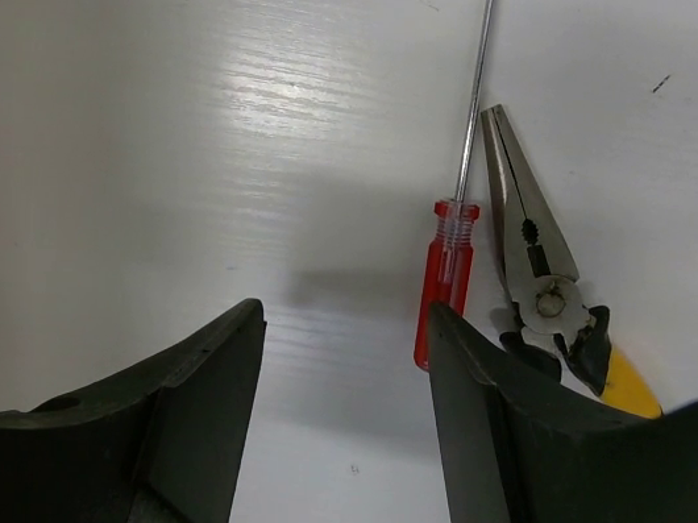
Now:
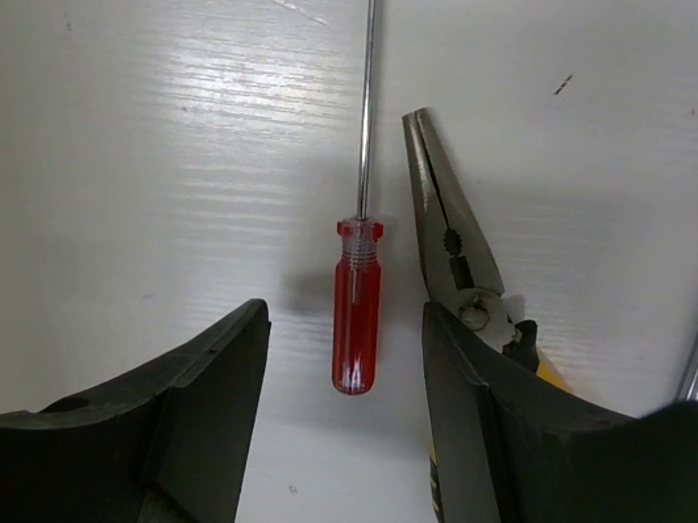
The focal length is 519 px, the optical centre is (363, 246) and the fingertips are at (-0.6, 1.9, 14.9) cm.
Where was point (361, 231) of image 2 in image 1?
[460, 211]
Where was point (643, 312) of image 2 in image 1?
out of view
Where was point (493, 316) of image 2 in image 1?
[568, 302]
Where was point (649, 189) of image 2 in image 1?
out of view
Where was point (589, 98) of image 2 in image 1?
[685, 97]
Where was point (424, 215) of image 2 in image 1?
[504, 205]
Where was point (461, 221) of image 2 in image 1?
[538, 212]
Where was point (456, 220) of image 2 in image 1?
[533, 211]
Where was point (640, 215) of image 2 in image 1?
out of view
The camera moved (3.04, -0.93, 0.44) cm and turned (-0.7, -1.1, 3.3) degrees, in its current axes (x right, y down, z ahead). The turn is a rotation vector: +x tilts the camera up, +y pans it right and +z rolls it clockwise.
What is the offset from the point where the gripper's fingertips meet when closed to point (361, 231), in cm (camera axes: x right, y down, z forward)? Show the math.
Same point in image 1: (460, 211)
Lens distortion: small
With the camera's turn undone = (460, 211) rotated by (0.7, 1.1, -3.3) degrees = (468, 199)
Parallax in x = 468 - 361 = 107 px
Pixels from centre = 468 - 363 = 105 px
Depth = (focal length · move right - pixels from centre · move ahead) / parallax = (519 · 3.04 - 105 · 0.44) / 107 = (1577.76 - 46.2) / 107 = 1531.56 / 107 = 14.3 cm
Right of the camera = (x - centre x) · depth / focal length = (361 - 363) · 14.3 / 519 = -0.1 cm
Down from the camera = (y - centre y) · depth / focal length = (231 - 246) · 14.3 / 519 = -0.4 cm
Offset = (right, down, depth) - fingertips = (-0.1, -0.4, 14.3) - (-0.6, 1.9, 14.9) = (0.5, -2.3, -0.6) cm
Between the fingers? no
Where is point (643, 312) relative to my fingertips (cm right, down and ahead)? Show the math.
Same point in image 1: out of view, so can't triangulate
Depth ≈ 15.6 cm
Right of the camera = (x - centre x) · depth / focal length = (643 - 363) · 15.6 / 519 = 8.4 cm
Down from the camera = (y - centre y) · depth / focal length = (312 - 246) · 15.6 / 519 = 2.0 cm
Offset = (right, down, depth) - fingertips = (8.4, 2.0, 15.6) - (-0.6, 1.9, 14.9) = (9.0, 0.1, 0.7) cm
Between the fingers? no
